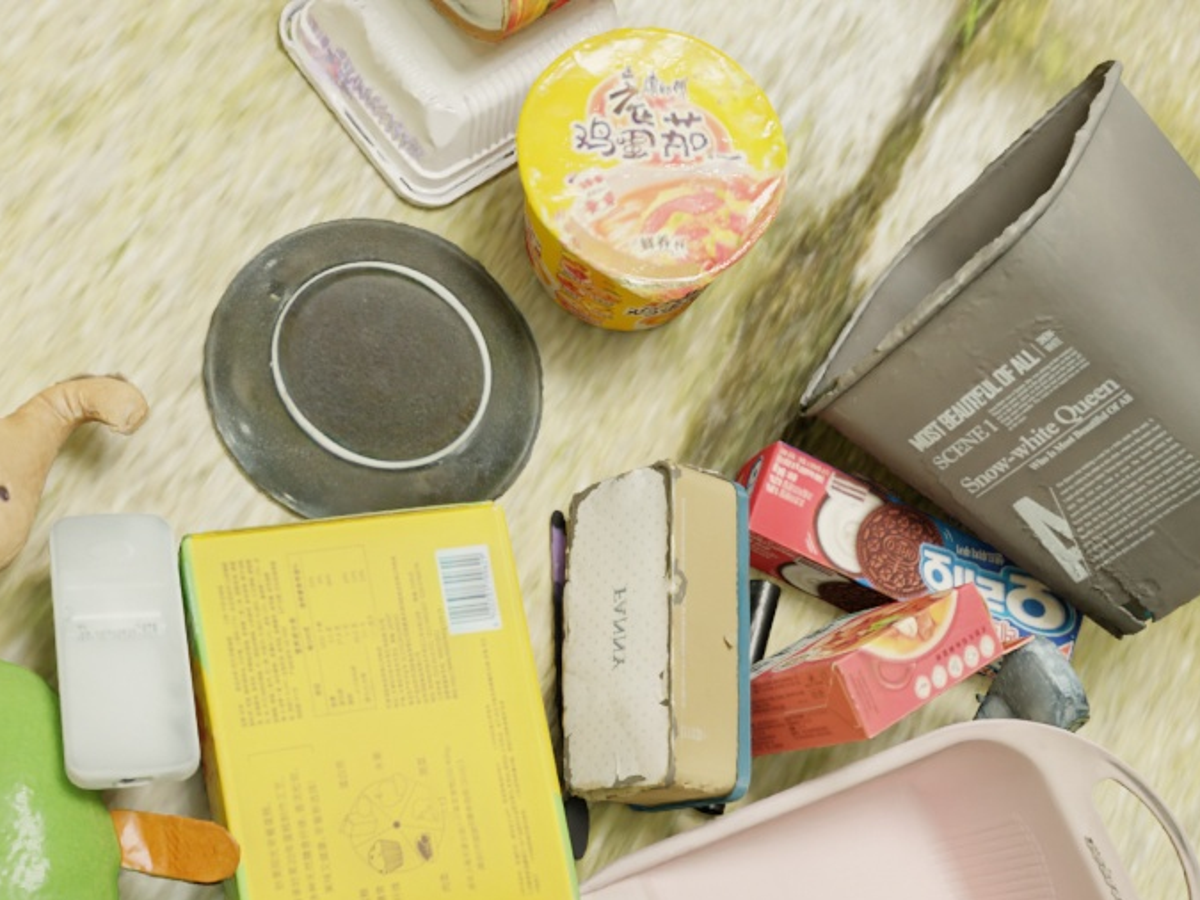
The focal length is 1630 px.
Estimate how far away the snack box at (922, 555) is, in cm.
90.8
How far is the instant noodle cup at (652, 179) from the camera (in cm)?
86.3
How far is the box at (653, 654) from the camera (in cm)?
82.7
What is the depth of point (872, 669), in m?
0.821
